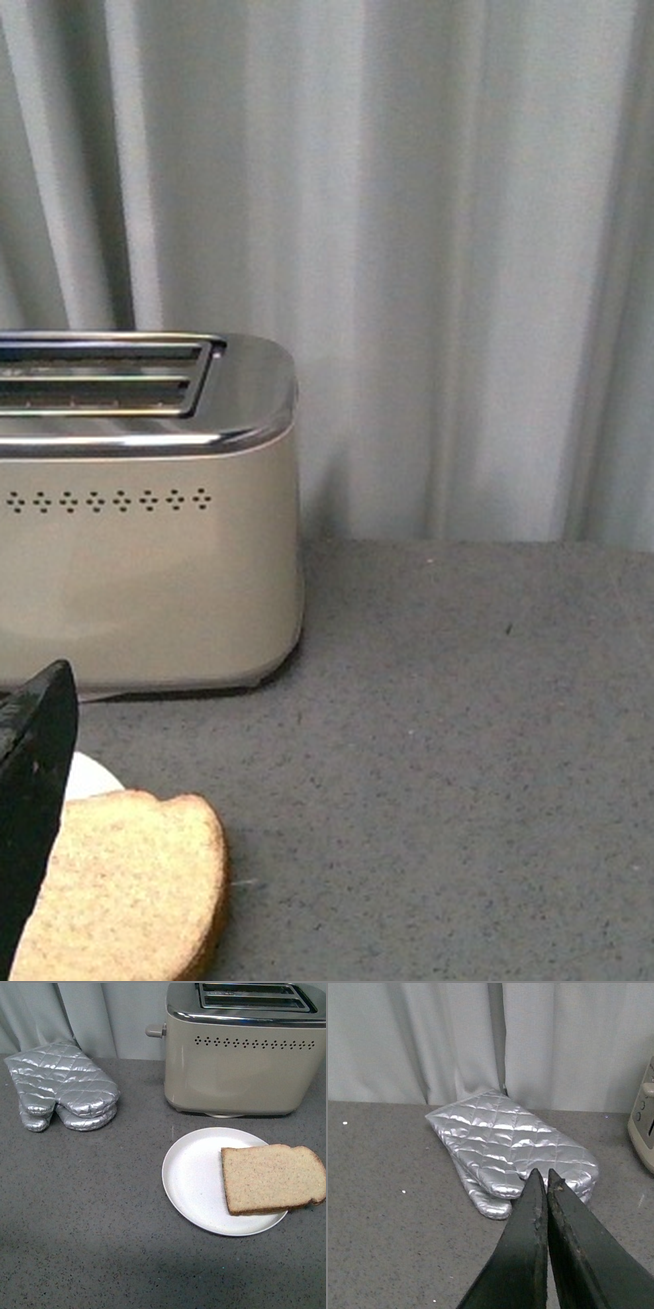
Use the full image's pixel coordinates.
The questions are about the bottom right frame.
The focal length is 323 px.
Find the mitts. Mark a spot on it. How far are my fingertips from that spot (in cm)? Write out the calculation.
Where the fingertips would meet: at (540, 1178), depth ≈ 10.2 cm
Mitts: at (508, 1148), depth ≈ 48.8 cm
Ahead = object depth − fingertip depth = 48.8 − 10.2 = 38.6 cm
Right of the fingertips ≈ -0.9 cm
Down from the fingertips ≈ 2.5 cm
Distance = √(ahead² + right² + down²) = √(38.6² + (-0.9)² + 2.5²) = 38.7 cm
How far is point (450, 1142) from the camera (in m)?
0.490
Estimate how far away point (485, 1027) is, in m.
0.528
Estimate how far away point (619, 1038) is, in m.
0.537
